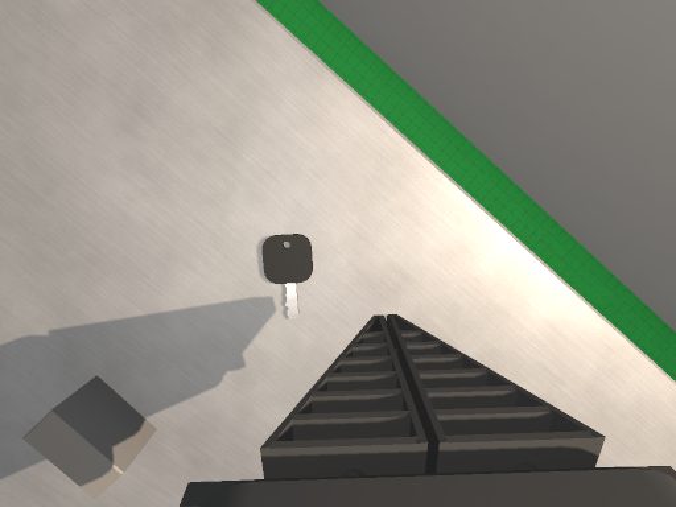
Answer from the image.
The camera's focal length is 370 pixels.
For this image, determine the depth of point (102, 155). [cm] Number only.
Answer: 19.4
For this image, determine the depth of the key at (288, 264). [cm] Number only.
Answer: 20.0
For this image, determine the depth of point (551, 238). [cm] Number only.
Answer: 101.6
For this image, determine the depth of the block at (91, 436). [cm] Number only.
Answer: 18.7
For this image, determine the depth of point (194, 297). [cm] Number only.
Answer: 20.7
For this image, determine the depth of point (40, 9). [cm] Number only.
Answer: 18.2
